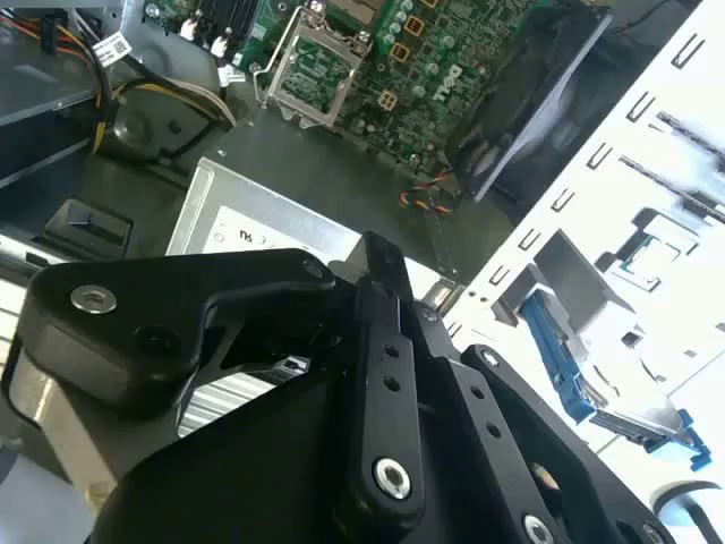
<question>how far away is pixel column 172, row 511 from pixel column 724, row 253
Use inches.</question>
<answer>19.5 inches.</answer>
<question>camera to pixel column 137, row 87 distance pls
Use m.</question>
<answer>0.319 meters.</answer>
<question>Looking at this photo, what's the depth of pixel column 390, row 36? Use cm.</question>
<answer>29.5 centimeters.</answer>
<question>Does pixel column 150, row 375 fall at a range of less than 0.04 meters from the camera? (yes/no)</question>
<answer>No.</answer>
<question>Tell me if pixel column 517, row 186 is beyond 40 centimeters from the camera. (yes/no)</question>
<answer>No.</answer>
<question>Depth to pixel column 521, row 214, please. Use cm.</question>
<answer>20.1 centimeters.</answer>
